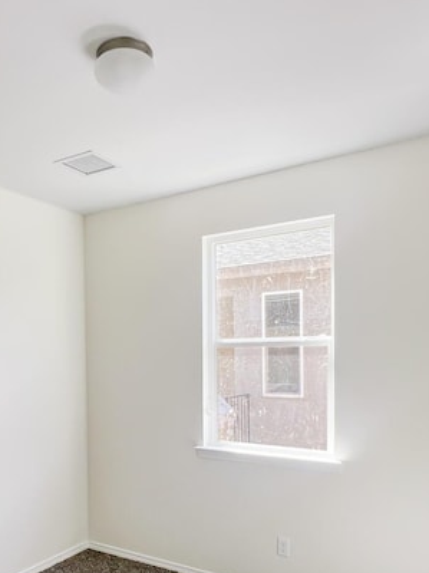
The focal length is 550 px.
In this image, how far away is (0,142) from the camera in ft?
9.47

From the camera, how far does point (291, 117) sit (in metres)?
2.81

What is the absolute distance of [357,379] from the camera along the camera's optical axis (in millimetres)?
3147

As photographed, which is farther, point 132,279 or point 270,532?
point 132,279

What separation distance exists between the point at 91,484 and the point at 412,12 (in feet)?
11.4

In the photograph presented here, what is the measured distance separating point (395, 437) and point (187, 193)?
6.63ft

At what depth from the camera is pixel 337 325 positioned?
3237 millimetres

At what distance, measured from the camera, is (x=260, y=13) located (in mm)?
2020

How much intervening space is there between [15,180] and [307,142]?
1750 mm

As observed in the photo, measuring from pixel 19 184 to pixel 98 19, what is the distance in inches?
69.8

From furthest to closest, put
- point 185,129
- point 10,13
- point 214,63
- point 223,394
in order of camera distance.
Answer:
point 223,394
point 185,129
point 214,63
point 10,13

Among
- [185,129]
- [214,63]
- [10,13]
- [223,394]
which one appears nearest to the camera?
[10,13]

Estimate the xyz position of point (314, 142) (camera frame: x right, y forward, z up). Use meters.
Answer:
(0.51, 3.16, 0.73)

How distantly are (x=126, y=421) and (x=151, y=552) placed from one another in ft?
3.15

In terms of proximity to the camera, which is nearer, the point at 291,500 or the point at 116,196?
the point at 291,500

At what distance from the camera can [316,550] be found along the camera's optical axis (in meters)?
3.14

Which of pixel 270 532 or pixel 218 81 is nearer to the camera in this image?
pixel 218 81

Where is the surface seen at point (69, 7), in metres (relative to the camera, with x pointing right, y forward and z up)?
(-0.49, 1.91, 0.89)

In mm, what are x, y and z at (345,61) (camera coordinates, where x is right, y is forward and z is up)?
(478, 2352, 834)

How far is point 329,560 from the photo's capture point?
122 inches

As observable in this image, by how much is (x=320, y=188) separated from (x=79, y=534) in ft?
9.75

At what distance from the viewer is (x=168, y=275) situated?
3.83 meters

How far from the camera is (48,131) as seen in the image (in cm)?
277
